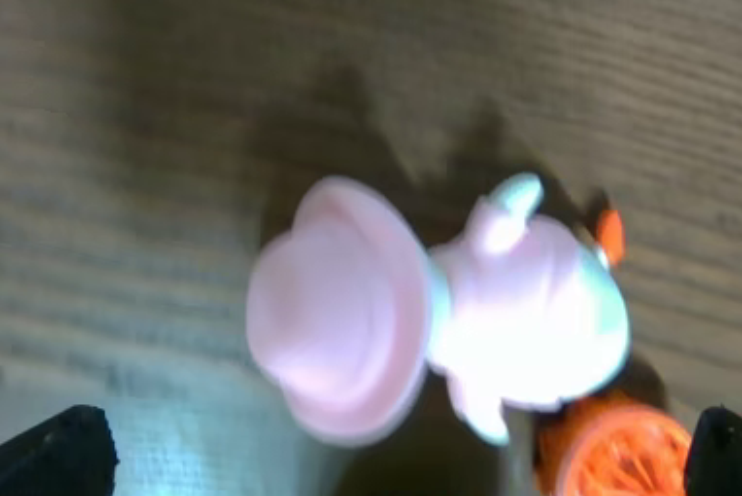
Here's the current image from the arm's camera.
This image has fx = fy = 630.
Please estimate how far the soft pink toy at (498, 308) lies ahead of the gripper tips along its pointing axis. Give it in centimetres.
7.3
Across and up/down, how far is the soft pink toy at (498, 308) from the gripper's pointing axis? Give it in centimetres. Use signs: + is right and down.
3.1, 2.5
